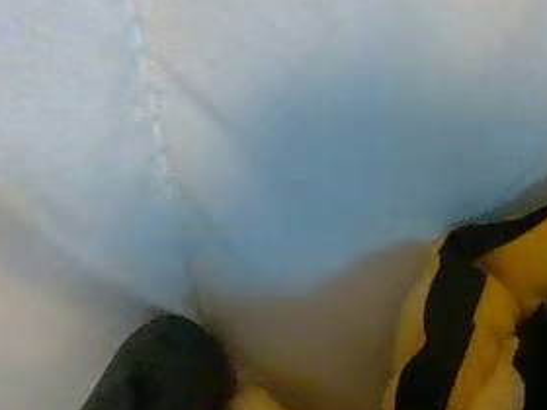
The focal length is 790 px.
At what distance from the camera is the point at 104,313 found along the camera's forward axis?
0.324ft

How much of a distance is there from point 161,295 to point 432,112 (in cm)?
4.0

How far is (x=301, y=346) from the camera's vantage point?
9.6 cm

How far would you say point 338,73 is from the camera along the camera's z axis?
8.3cm

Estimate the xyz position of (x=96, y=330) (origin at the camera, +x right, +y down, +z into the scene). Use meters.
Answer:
(-0.023, 0.016, 0.100)

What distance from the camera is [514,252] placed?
7.9 centimetres

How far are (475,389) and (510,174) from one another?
0.026 metres

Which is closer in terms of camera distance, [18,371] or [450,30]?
[450,30]

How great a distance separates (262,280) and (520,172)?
0.105ft

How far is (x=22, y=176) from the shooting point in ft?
0.295

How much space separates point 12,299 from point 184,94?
0.116ft

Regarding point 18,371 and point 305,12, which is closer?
point 305,12

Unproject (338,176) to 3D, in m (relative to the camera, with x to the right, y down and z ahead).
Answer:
(0.007, -0.003, 0.088)

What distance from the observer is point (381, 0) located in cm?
8.0

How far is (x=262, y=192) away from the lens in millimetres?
89

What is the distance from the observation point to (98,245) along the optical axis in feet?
0.311

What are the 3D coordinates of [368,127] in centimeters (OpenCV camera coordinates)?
(1.0, -0.8, 8.5)

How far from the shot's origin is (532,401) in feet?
0.242

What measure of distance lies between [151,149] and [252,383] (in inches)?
1.21
